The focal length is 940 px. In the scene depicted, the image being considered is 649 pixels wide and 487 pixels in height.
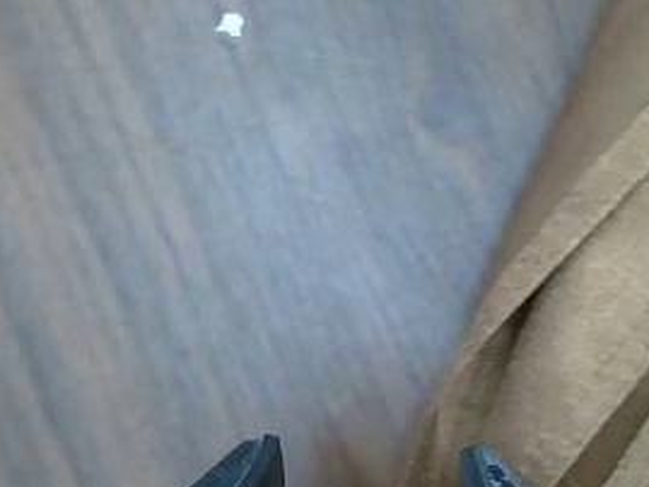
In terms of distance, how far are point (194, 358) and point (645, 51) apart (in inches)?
3.99

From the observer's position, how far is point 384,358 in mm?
180

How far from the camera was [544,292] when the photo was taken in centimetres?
16.2

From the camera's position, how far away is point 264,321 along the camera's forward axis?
18.4 centimetres

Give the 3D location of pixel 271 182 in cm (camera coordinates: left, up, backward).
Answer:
(1.0, 1.2, -18.7)

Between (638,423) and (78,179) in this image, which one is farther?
(78,179)

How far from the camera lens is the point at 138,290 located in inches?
7.44

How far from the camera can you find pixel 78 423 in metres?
0.188

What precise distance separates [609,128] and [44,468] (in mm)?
126

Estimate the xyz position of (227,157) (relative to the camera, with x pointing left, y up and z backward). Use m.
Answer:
(0.018, 0.016, -0.189)

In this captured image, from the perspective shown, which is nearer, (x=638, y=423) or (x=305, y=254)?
(x=638, y=423)

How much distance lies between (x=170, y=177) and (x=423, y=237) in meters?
0.051

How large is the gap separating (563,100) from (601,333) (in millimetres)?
49

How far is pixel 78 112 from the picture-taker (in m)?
0.195

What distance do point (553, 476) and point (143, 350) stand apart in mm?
83

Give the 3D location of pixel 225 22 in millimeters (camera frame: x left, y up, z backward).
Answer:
(19, 43, -192)

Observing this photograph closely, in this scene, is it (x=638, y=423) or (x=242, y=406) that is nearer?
(x=638, y=423)

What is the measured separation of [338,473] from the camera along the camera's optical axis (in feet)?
0.586

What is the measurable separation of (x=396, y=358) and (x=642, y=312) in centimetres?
4.8

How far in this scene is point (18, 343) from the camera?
0.630ft

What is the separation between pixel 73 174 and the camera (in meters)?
0.194
